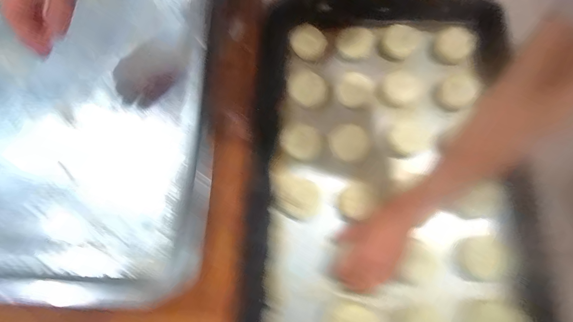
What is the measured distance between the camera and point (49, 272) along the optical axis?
332mm

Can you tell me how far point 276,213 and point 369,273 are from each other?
0.519ft

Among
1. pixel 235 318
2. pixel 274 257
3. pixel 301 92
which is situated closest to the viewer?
pixel 235 318

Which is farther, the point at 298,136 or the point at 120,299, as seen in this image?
the point at 298,136

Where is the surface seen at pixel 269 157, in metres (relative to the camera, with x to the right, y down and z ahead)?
(-0.027, -0.005, 0.450)

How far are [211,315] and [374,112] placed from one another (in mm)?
396

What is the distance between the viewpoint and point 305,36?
0.497 metres

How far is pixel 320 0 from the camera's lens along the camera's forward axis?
0.535 metres

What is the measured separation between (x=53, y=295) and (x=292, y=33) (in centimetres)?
48.8

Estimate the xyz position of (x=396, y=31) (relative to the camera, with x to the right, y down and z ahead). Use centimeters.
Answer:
(19.4, -22.7, 49.7)

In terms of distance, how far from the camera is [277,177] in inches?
17.50

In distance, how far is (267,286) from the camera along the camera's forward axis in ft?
1.346

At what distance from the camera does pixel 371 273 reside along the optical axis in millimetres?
354

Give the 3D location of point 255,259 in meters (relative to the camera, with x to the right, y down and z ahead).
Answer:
(-0.046, 0.145, 0.416)

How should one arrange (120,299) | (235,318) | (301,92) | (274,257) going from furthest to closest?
(301,92) > (274,257) > (235,318) > (120,299)

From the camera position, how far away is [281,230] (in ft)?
1.430

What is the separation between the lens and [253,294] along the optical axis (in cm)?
39.9

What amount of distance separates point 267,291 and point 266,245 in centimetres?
6.4

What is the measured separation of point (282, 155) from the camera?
449mm

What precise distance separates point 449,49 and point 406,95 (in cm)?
11.3

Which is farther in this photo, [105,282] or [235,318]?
[235,318]

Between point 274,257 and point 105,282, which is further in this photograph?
point 274,257

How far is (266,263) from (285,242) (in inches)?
1.63
